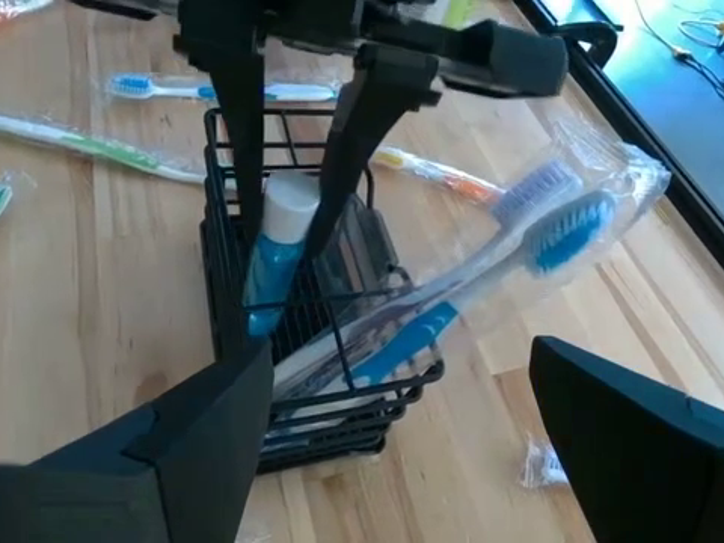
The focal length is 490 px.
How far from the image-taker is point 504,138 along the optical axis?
1.497 feet

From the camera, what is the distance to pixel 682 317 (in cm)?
38.4

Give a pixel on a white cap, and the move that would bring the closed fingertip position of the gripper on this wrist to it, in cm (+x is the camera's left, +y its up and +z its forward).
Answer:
[290, 204], offset (3.8, 4.3, 7.4)

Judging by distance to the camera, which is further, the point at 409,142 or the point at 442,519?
the point at 409,142

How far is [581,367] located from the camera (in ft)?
0.286

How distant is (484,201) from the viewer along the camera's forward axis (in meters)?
0.400

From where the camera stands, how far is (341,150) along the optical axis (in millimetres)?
183

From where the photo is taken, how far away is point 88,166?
1.047ft

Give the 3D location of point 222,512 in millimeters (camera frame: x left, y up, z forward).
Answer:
(22, -39, 78)

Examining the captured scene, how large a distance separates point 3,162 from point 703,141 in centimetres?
276.2

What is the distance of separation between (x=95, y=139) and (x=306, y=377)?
22.9 cm

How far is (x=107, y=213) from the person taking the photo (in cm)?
30.4

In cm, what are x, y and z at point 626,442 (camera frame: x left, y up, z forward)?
(-4.1, -2.6, 7.4)

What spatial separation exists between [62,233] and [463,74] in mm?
245

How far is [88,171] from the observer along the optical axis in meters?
0.317

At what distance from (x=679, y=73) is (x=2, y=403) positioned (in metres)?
3.252

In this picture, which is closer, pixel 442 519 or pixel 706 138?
pixel 442 519

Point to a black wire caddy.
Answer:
(311, 355)

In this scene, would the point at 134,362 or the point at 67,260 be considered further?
the point at 67,260

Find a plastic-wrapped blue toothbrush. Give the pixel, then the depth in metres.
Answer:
(536, 227), 0.150 metres
